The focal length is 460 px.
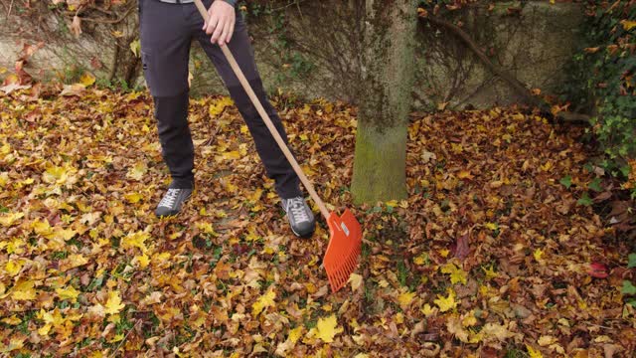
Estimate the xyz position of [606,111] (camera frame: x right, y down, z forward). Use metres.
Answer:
(1.91, -0.44, 3.02)

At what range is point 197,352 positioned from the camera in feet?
7.41

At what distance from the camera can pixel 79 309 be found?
2422 mm

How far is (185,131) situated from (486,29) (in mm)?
2551

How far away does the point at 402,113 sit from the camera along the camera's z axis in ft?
8.61

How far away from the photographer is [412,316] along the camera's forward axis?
94.9 inches

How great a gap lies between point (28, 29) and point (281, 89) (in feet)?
7.89

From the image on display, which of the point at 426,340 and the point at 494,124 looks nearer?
the point at 426,340

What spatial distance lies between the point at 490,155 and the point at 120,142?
291cm

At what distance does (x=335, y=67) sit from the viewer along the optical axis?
3986mm

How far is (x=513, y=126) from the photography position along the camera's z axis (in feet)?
12.1

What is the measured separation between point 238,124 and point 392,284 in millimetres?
1991

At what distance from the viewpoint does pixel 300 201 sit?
284 cm

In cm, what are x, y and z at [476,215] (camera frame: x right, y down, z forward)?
(101, 23, 292)

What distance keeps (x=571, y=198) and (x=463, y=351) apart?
148 centimetres

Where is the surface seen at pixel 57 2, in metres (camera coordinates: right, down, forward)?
(-2.27, -1.53, 3.96)

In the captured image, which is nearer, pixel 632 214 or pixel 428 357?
pixel 428 357

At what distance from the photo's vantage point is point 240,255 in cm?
275

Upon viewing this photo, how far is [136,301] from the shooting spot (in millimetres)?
2465

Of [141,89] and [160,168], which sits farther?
[141,89]

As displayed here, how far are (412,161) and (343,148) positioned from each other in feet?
1.80

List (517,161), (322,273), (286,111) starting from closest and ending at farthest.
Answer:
1. (322,273)
2. (517,161)
3. (286,111)

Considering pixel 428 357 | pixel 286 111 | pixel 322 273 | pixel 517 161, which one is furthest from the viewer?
pixel 286 111
